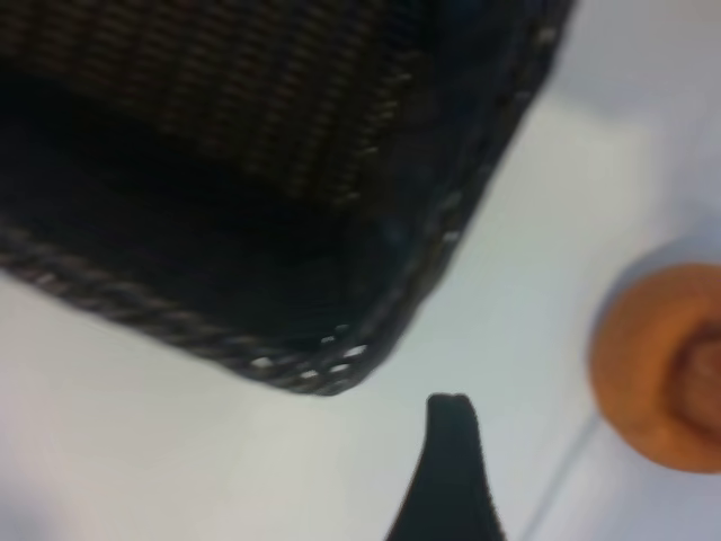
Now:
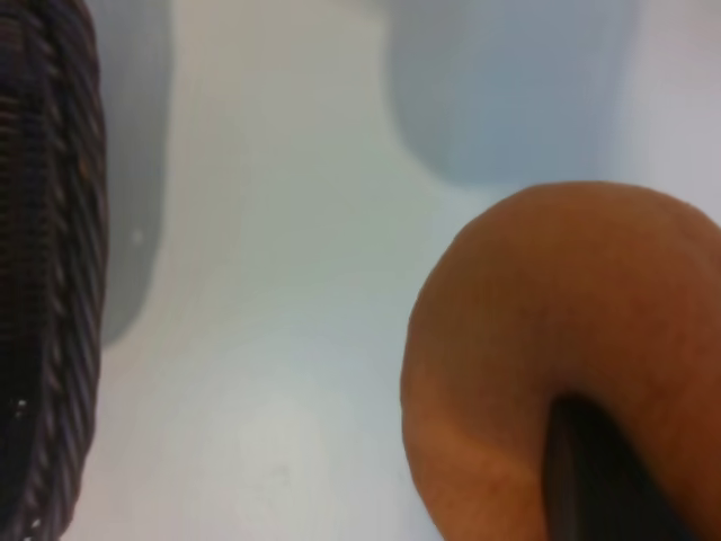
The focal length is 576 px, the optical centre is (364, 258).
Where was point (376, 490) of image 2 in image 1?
[523, 504]
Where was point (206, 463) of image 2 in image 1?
[372, 418]
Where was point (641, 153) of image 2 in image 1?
out of view
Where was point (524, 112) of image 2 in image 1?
out of view
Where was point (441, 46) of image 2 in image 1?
out of view
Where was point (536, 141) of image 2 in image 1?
out of view
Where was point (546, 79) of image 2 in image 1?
out of view
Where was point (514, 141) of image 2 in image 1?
out of view
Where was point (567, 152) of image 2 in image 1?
out of view
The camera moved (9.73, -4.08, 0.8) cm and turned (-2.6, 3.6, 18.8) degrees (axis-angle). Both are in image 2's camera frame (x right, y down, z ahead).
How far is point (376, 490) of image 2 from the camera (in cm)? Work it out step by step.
Same point in image 1: (523, 504)
Lens distortion: small
Corrected for the turn = (523, 504) rotated by (2.6, -3.6, -18.8) degrees = (547, 414)
Parallax in x = 547 - 376 = 171 px
Pixels from centre = 547 - 364 = 183 px
Depth = (focal length * move right - pixels from centre * move ahead) / parallax = (576 * 9.73 - 183 * 0.8) / 171 = (5604.48 - 146.4) / 171 = 5458.08 / 171 = 31.9 cm
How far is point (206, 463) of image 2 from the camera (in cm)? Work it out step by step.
Same point in image 1: (372, 418)
Lens distortion: small
Corrected for the turn = (372, 418) rotated by (2.6, -3.6, -18.8) degrees = (383, 385)
Parallax in x = 383 - 206 = 177 px
Pixels from centre = 383 - 364 = 19 px
Depth = (focal length * move right - pixels from centre * move ahead) / parallax = (576 * 9.73 - 19 * 0.8) / 177 = (5604.48 - 15.2) / 177 = 5589.28 / 177 = 31.6 cm
